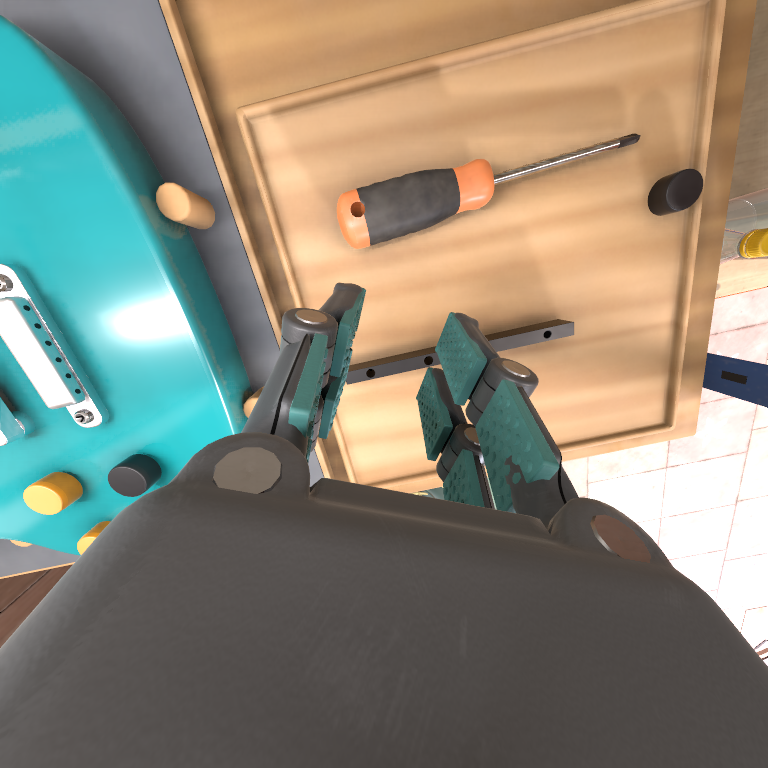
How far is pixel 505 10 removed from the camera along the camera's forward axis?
0.178 m

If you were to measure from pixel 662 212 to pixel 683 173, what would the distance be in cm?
2.2

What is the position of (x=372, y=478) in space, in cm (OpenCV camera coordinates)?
(-1.1, 9.0, 27.6)

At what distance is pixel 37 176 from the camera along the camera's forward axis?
0.488ft

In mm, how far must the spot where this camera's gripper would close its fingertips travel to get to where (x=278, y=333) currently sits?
131

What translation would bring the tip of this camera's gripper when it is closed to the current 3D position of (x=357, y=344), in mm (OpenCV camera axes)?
(-26, -24, 105)

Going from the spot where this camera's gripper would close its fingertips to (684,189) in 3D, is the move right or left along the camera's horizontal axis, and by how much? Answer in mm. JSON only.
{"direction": "right", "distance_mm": 195}

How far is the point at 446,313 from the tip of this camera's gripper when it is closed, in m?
0.119

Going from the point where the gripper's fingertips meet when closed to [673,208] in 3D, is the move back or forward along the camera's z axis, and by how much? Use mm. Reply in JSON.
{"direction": "forward", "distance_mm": 67}

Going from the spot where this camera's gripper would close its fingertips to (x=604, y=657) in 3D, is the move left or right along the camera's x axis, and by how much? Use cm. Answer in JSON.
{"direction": "right", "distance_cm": 1.8}

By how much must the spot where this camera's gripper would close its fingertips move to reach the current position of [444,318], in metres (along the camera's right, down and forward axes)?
(0.043, -0.044, 0.101)

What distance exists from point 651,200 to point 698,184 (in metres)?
0.024

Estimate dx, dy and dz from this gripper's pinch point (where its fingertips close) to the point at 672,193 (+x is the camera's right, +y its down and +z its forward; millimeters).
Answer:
(188, -119, 64)

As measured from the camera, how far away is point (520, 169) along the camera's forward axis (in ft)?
0.614

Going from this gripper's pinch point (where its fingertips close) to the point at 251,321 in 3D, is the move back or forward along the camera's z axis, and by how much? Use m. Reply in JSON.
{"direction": "forward", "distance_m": 0.089}

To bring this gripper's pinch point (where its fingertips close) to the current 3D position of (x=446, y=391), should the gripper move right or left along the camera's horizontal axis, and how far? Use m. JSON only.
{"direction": "right", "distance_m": 0.024}

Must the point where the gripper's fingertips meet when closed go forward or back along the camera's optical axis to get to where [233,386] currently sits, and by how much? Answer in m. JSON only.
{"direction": "forward", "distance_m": 0.075}

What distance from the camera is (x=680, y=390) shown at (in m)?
0.264

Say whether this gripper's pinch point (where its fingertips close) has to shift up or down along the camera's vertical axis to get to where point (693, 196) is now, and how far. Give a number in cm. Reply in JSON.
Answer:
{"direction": "up", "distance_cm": 11.8}

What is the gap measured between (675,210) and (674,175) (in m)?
0.021
